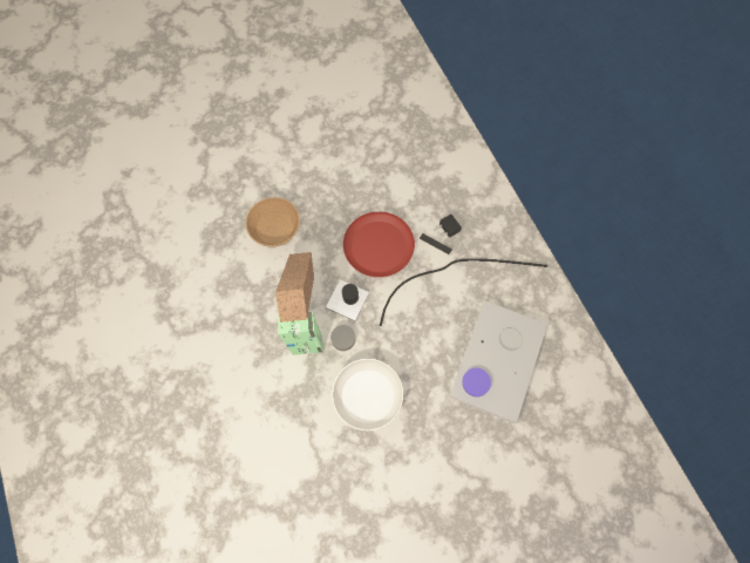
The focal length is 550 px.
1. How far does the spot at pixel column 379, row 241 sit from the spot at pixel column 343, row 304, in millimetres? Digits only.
145
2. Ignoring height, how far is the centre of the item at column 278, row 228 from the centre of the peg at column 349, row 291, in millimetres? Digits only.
210
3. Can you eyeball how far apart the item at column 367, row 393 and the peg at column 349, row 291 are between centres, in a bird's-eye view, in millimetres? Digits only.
184
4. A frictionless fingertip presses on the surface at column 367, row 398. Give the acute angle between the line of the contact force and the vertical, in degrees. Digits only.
0
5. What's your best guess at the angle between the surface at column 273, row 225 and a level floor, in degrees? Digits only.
0
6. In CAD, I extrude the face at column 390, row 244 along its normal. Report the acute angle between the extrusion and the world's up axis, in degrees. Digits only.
0
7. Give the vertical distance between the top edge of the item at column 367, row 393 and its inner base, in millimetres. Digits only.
27
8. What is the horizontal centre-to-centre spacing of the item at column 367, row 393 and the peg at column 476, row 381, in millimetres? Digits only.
189
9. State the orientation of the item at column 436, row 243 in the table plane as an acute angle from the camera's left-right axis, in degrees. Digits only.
31
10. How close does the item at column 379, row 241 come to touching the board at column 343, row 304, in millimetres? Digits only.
26
